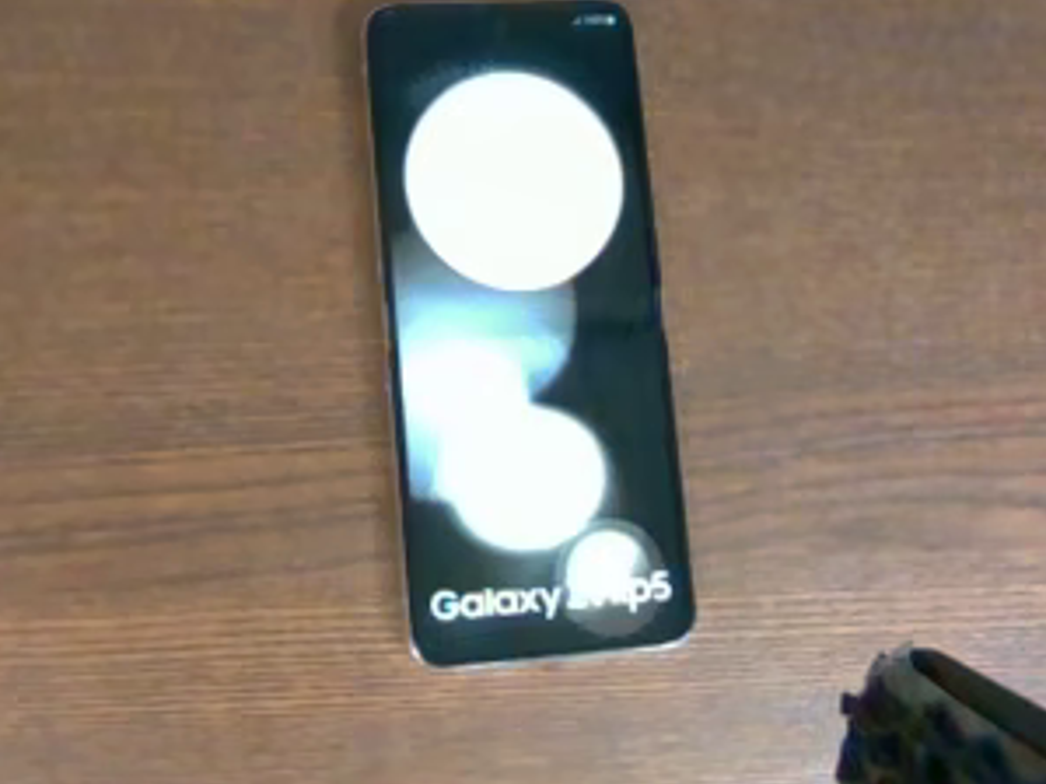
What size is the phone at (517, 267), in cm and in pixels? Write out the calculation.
Physical size ≈ 16.2 cm
Endpoints: (491, 5), (556, 653)
Size in the image = √((556 − 491)² + (653 − 5)²) = 651 px
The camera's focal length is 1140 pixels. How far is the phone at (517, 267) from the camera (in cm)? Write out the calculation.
Distance = focal length × physical size / size in the image = 1140 × 16.2 / 651 = 28.4 cm
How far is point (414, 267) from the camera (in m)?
0.283
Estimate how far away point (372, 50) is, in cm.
28.9
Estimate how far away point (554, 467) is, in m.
0.277
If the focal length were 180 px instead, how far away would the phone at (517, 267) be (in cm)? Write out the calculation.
Distance = focal length × physical size / size in the image = 180 × 16.2 / 651 = 4.5 cm
